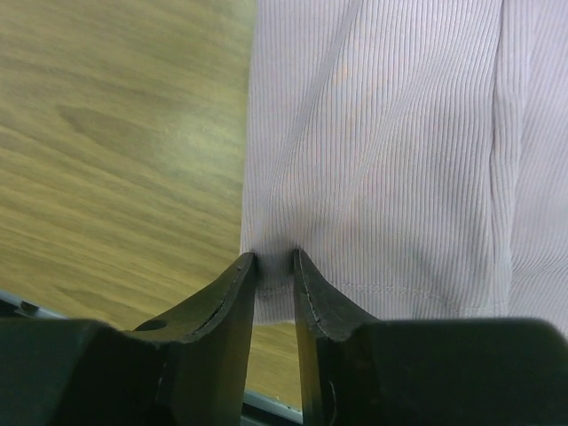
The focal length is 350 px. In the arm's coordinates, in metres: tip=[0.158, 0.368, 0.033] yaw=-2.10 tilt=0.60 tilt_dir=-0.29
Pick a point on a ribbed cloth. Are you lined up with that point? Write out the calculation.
Ribbed cloth: at (406, 150)
Going straight down, the gripper lands at: (274, 257)
Offset right in the image ~ 0.052 m
Offset up in the image ~ 0.046 m
Image right, in the arm's axes = (cos(yaw), sin(yaw)) = (cos(-2.10), sin(-2.10)) = (-0.505, -0.863)
Image up, in the arm's axes = (-sin(yaw), cos(yaw)) = (0.863, -0.505)
Move = offset right * image right + offset up * image up = 0.052 * (-0.505, -0.863) + 0.046 * (0.863, -0.505) = (0.013, -0.068) m
New position = tip + move = (0.158, 0.368) + (0.013, -0.068) = (0.171, 0.300) m
Distance to move = sqrt(0.013**2 + (-0.068)**2) = 0.069 m
Lined up (within 0.02 m)? 0.069 >= 0.02, so no
